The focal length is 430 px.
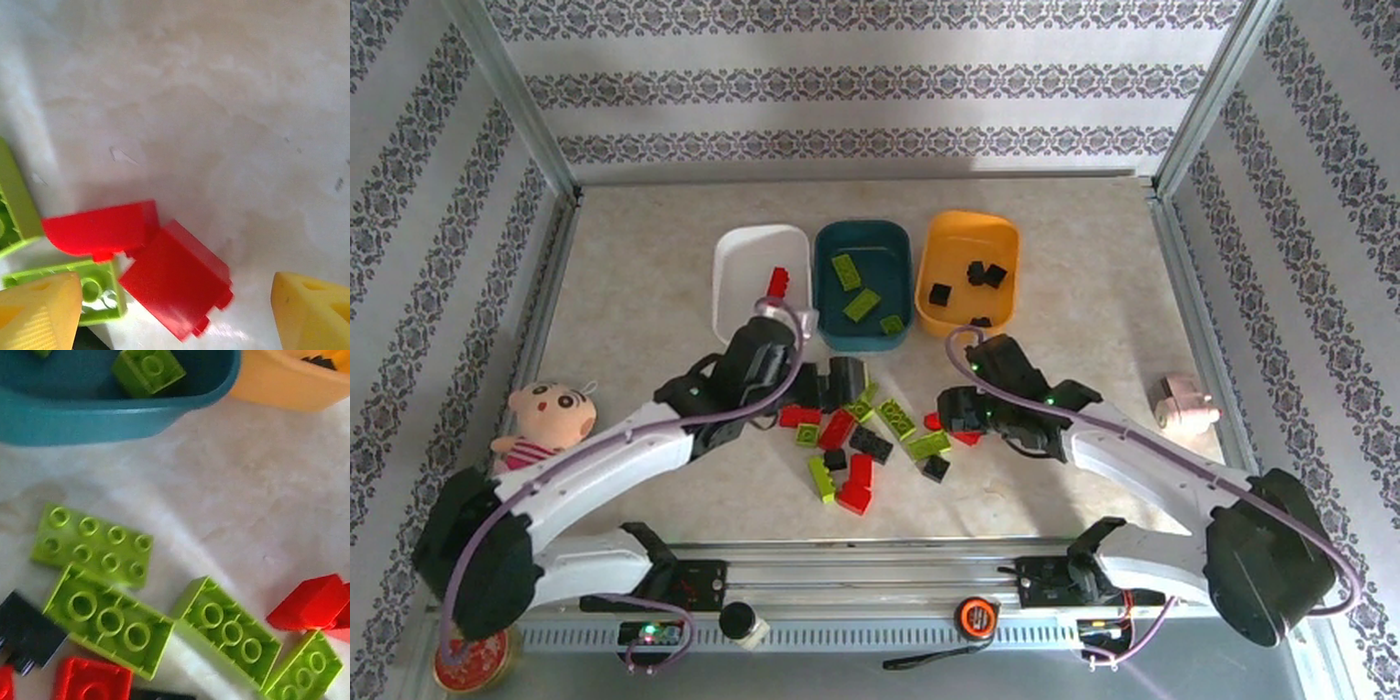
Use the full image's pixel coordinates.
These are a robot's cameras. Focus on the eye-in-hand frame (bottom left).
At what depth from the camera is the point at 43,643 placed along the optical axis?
7.26 inches

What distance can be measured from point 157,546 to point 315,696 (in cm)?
13.6

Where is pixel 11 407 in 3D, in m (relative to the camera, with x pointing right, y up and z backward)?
(-0.067, 0.048, -0.178)

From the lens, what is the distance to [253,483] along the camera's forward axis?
12.34 inches

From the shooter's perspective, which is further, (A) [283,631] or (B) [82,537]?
(A) [283,631]

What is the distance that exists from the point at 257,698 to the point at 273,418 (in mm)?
207

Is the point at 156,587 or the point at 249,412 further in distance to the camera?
the point at 249,412

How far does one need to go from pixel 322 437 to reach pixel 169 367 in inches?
6.33

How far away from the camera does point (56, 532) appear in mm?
223

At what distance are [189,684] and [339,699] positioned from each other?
11.9 cm

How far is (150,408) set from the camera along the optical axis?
0.665ft

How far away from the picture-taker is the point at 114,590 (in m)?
0.22

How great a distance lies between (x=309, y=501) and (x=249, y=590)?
0.10 metres

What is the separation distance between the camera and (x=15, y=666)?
0.600 feet

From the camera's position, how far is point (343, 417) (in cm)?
38.9

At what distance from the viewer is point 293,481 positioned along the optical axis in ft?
1.09

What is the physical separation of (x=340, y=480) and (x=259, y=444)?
8.5cm

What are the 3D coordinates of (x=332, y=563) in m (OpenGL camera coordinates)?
(0.120, -0.030, -0.329)

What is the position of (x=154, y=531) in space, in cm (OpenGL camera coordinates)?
(-1.2, -0.4, -26.3)

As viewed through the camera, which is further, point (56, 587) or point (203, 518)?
point (203, 518)

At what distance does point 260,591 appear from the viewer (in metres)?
0.29

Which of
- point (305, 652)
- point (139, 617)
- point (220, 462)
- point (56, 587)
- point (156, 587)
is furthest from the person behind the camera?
point (220, 462)

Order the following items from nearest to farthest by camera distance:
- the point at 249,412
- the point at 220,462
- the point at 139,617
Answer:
the point at 139,617 → the point at 220,462 → the point at 249,412
